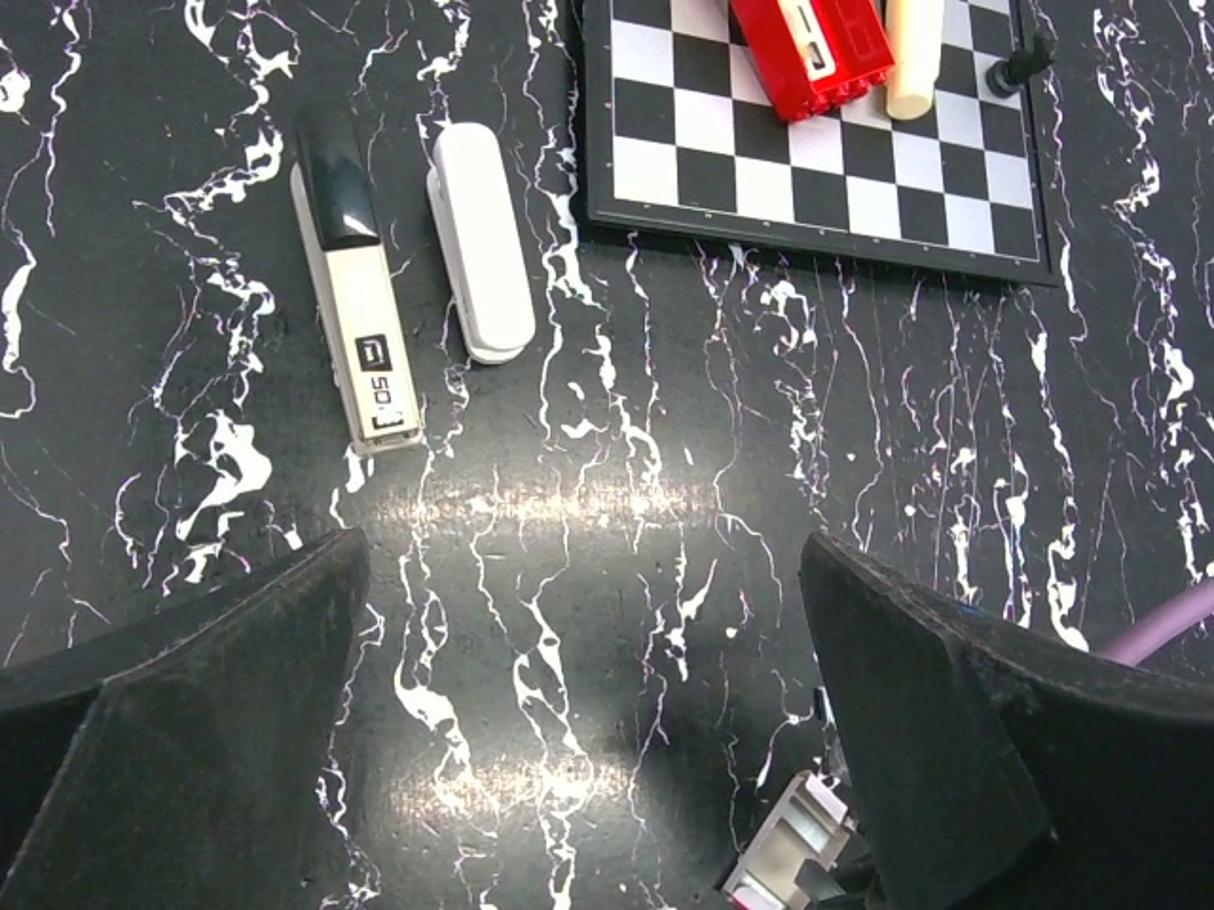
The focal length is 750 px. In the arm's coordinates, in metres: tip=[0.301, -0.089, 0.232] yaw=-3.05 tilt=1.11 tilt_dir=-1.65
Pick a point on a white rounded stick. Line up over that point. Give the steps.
White rounded stick: pixel (478, 237)
Going straight down, the gripper lands at: (446, 587)
Offset right in the picture ≈ 0.002 m
Offset up in the picture ≈ 0.157 m
Picture right, in the arm's axes = (cos(yaw), sin(yaw)) = (cos(-3.05), sin(-3.05)) = (-0.996, -0.091)
Picture up, in the arm's axes = (-sin(yaw), cos(yaw)) = (0.091, -0.996)
Move = offset right × picture right + offset up × picture up = 0.002 × (-0.996, -0.091) + 0.157 × (0.091, -0.996) = (0.012, -0.157) m
New position = tip + move = (0.301, -0.089) + (0.012, -0.157) = (0.313, -0.246) m
Distance to move = √(0.012² + (-0.157)²) = 0.157 m
Lined up already (within 0.02 m)? 0.157 ≥ 0.02, so no
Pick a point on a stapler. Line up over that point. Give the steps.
Stapler: pixel (353, 287)
Going straight down, the gripper lands at: (446, 587)
Offset right in the picture ≈ -0.051 m
Offset up in the picture ≈ 0.124 m
Picture right, in the arm's axes = (cos(yaw), sin(yaw)) = (cos(-3.05), sin(-3.05)) = (-0.996, -0.091)
Picture up, in the arm's axes = (-sin(yaw), cos(yaw)) = (0.091, -0.996)
Move = offset right × picture right + offset up × picture up = -0.051 × (-0.996, -0.091) + 0.124 × (0.091, -0.996) = (0.062, -0.119) m
New position = tip + move = (0.301, -0.089) + (0.062, -0.119) = (0.363, -0.208) m
Distance to move = √(0.062² + (-0.119)²) = 0.134 m
Lined up already (within 0.02 m)? 0.134 ≥ 0.02, so no
